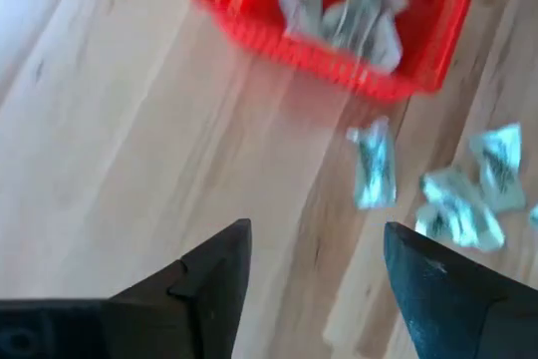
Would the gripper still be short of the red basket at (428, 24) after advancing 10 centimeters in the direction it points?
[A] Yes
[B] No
A
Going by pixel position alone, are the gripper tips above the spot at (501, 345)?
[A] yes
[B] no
A
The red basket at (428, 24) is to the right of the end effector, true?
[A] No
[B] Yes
B
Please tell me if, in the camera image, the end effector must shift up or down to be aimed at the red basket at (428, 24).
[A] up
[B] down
A
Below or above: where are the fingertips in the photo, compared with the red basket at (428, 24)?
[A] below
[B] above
A
